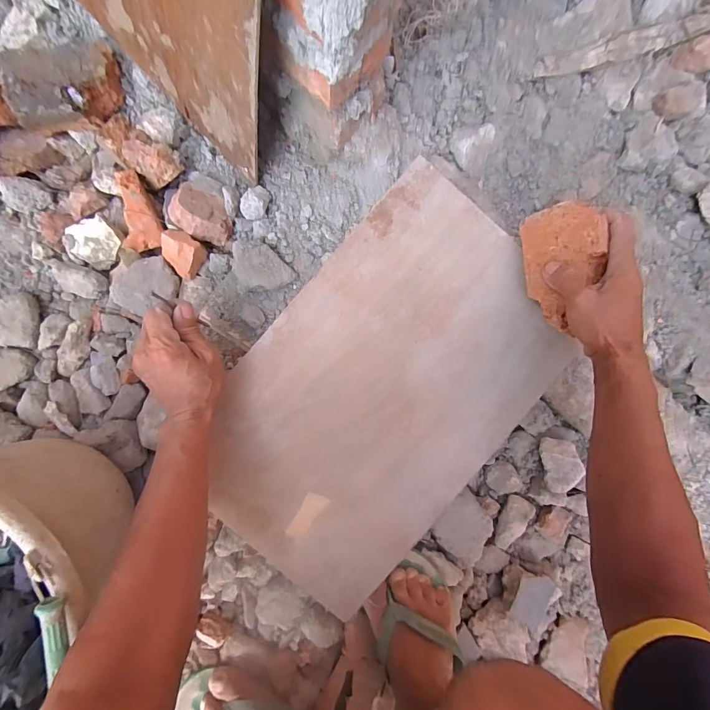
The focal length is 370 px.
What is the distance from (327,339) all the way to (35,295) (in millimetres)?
389

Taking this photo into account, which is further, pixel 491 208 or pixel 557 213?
pixel 491 208

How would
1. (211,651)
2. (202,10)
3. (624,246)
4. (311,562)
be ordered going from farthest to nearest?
(211,651), (311,562), (624,246), (202,10)

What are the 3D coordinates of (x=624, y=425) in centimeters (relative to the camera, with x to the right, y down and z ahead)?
(23.5, 6.2, 32.3)

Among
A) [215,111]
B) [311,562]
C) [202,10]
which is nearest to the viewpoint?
[202,10]

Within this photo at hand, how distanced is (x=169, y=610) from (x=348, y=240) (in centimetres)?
38.9

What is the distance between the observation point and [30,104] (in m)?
0.415

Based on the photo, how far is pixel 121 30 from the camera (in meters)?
0.409

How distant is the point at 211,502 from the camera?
1.420ft

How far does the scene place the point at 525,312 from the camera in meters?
0.441

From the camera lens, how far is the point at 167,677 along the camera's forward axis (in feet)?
0.893

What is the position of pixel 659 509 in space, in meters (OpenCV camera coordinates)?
(0.250, 0.126, 0.304)

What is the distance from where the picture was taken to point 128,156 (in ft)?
1.460

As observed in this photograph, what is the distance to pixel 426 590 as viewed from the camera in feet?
1.551

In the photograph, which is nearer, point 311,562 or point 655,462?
point 655,462

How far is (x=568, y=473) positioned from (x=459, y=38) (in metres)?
0.543

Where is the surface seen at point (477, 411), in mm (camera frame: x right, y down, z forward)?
(146, 68, 443)

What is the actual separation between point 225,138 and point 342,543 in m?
0.491

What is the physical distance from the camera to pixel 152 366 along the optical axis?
0.343 m

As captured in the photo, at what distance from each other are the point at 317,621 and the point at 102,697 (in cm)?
30.2

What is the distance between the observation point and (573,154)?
484mm

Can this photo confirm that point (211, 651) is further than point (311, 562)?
Yes

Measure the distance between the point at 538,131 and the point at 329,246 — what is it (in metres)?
0.307
